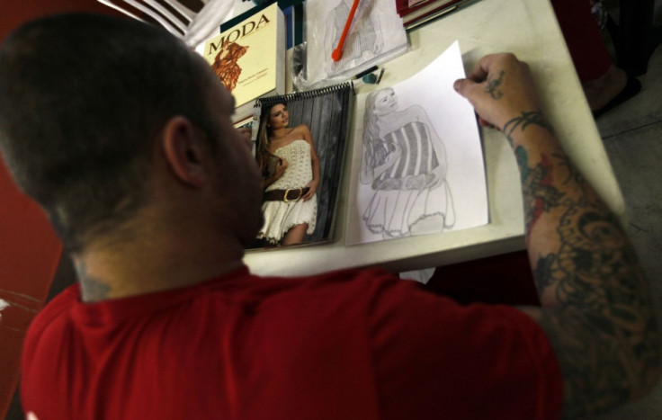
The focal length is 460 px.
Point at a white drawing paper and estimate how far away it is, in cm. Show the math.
Location: (417, 158)
Edge pixels: (396, 237), (453, 43)
Apparent size = √((453 − 396)² + (237 − 43)²) = 202 px
True size ≈ 28.6 cm
Depth = focal length × true size ÷ apparent size = 460 × 28.6 ÷ 202 = 65.1 cm
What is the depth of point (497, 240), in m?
0.551
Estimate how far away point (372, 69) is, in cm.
80.6
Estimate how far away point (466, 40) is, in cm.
72.6
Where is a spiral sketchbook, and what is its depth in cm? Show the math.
Location: (326, 144)
Edge pixels: (315, 90), (320, 241)
Apparent size = √((320 − 315)² + (241 − 90)²) = 151 px
True size ≈ 24.7 cm
Depth = focal length × true size ÷ apparent size = 460 × 24.7 ÷ 151 = 75.2 cm
